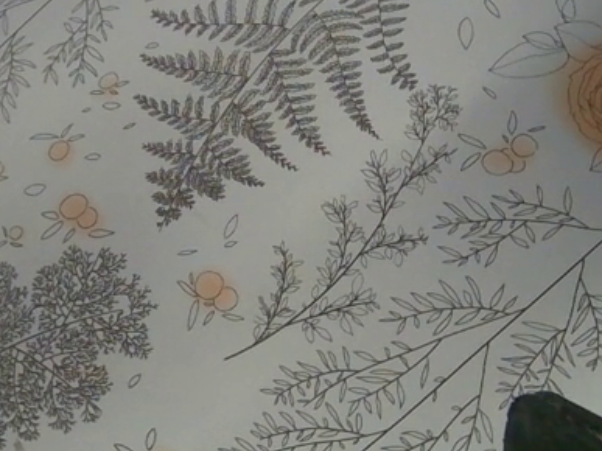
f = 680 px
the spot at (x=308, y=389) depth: 9 inches
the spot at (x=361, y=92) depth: 10 inches
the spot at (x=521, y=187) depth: 9 inches
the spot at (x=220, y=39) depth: 10 inches
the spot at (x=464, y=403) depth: 9 inches
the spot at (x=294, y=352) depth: 9 inches
